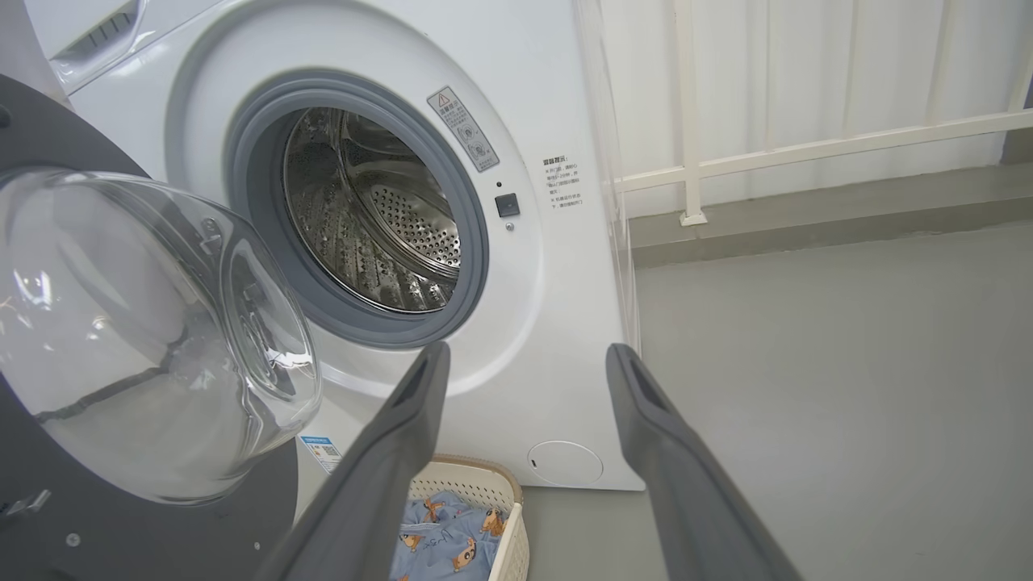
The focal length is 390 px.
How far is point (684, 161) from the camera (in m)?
1.008
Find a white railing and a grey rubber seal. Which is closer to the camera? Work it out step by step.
White railing: at (938, 130), depth ≈ 84.0 cm
Grey rubber seal: at (339, 311), depth ≈ 53.8 cm
Compare the depths: 53.8 < 84.0
Closer: grey rubber seal
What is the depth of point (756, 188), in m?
1.097
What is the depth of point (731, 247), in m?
1.032
